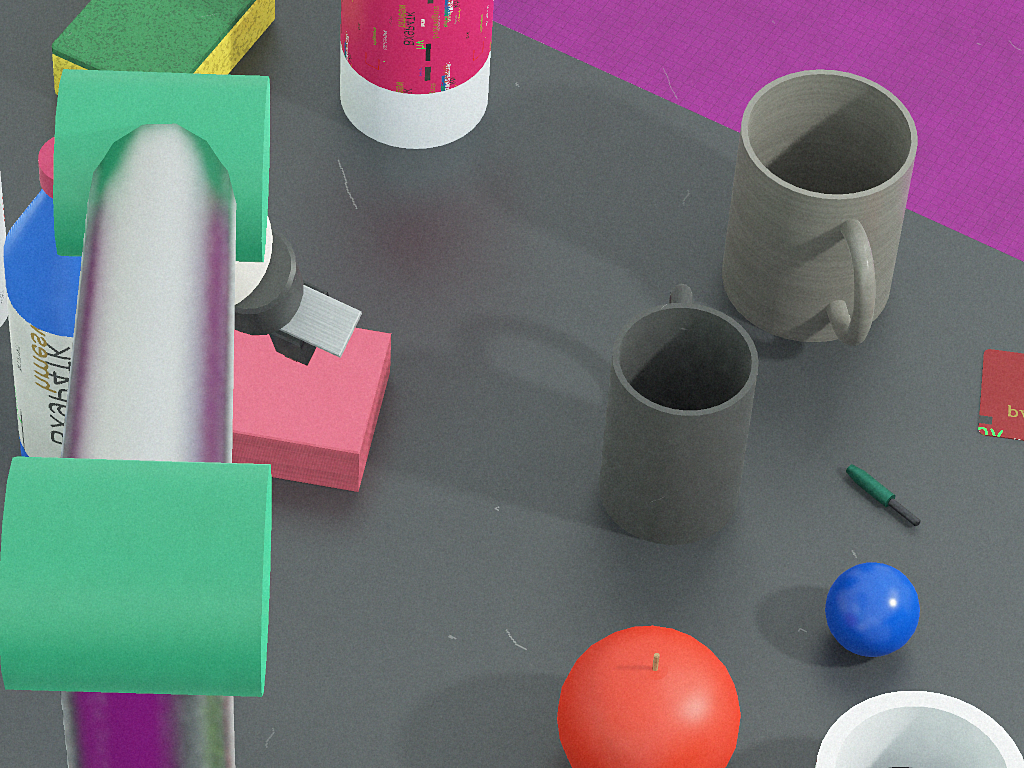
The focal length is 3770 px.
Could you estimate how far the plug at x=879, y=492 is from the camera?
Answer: 1.8 metres
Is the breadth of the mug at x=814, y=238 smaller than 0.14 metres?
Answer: yes
